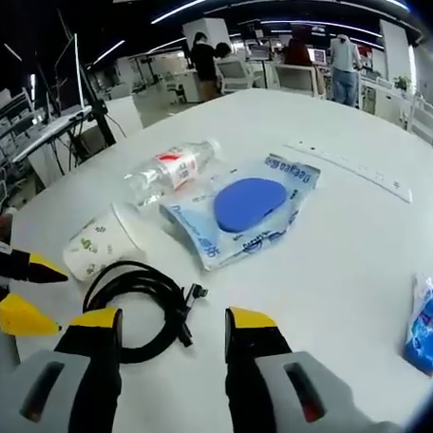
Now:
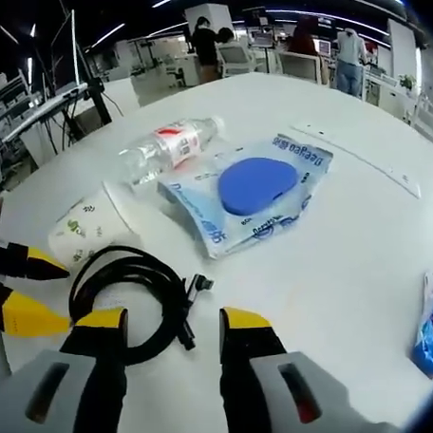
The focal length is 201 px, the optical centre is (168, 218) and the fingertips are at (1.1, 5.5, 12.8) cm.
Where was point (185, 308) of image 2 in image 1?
[183, 312]
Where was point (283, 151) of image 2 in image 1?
[274, 170]
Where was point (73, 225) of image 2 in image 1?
[86, 243]
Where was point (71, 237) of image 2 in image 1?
[85, 254]
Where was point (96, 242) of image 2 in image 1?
[107, 258]
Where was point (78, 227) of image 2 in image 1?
[90, 245]
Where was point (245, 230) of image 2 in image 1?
[237, 245]
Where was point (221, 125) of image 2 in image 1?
[217, 148]
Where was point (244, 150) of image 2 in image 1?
[238, 171]
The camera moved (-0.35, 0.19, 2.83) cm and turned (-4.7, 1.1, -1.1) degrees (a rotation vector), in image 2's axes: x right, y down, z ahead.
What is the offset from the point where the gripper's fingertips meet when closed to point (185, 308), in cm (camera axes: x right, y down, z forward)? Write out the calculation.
Same point in image 1: (183, 312)
Lens distortion: too large to triangulate
Depth by eye ≈ 13.7 cm
Right of the camera ≈ 1.2 cm
Down from the camera ≈ 6.6 cm
From the fingertips = (right, down, depth) − fingertips = (1.2, 6.6, 13.7) − (1.1, 5.5, 12.8) = (0.1, 1.1, 0.9) cm
Would the fingertips close on that exact spot? maybe
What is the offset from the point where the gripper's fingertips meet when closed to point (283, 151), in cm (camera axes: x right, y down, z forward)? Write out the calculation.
Same point in image 1: (274, 170)
Lens distortion: too large to triangulate
Depth by eye ≈ 24.2 cm
Right of the camera ≈ 16.4 cm
Down from the camera ≈ -9.6 cm
From the fingertips = (right, down, depth) − fingertips = (16.4, -9.6, 24.2) − (1.1, 5.5, 12.8) = (15.3, -15.1, 11.4) cm
Would the fingertips close on that exact spot? no
